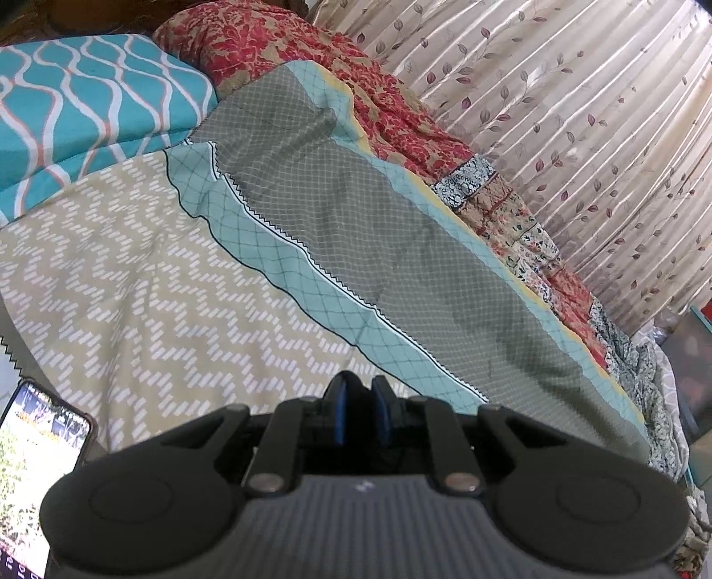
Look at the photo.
(1) What distance is the surface at (636,311) from the camera at?
Solution: Its depth is about 1.103 m.
(2) What distance is the surface at (328,316) from the camera at?
Solution: Its depth is about 0.385 m.
(3) What distance is the surface at (139,536) from the camera at?
Solution: Its depth is about 0.034 m.
